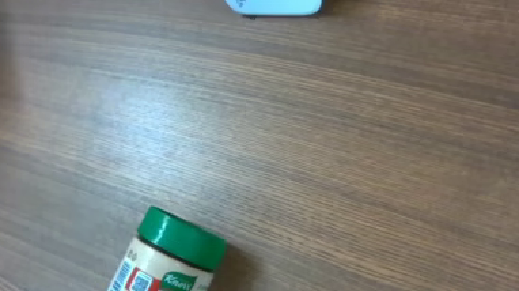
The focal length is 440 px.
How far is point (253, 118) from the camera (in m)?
0.382
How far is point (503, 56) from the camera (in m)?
0.331
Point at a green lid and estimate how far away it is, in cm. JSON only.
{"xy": [166, 231], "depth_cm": 30.3}
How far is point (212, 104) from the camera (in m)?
0.399
